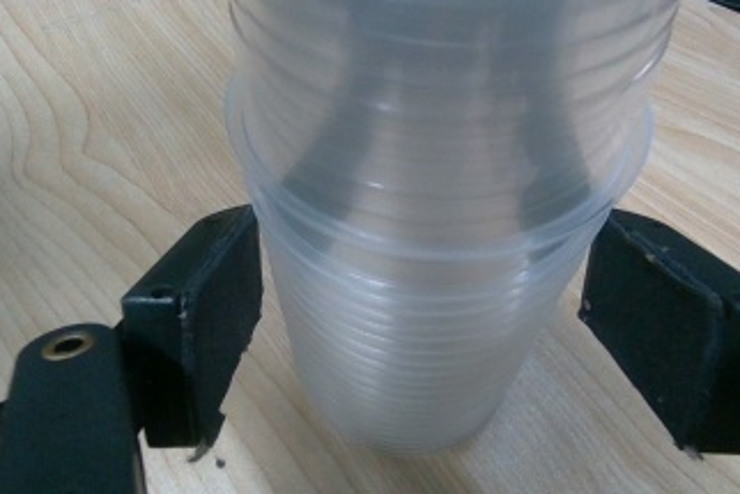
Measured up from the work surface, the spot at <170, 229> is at 0.0 centimeters.
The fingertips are 6.7 centimeters off the work surface.
